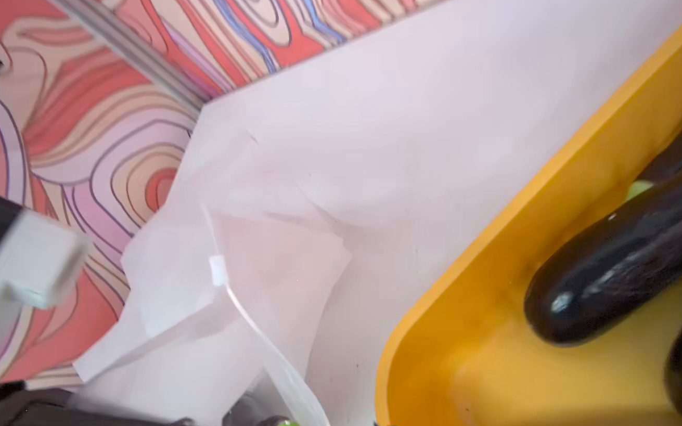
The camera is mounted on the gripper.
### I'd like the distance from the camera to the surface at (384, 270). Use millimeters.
Roughly 301 millimetres.

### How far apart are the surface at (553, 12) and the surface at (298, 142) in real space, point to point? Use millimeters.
Roughly 284 millimetres.

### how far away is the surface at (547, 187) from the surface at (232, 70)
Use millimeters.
Roughly 601 millimetres.

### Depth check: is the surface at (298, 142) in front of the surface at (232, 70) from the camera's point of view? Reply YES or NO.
YES.

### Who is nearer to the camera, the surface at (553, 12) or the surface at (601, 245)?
The surface at (601, 245).

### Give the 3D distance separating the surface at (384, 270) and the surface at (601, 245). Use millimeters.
Roughly 158 millimetres.

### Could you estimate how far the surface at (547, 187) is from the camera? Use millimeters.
Roughly 185 millimetres.

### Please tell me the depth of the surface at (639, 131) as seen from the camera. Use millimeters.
Roughly 196 millimetres.

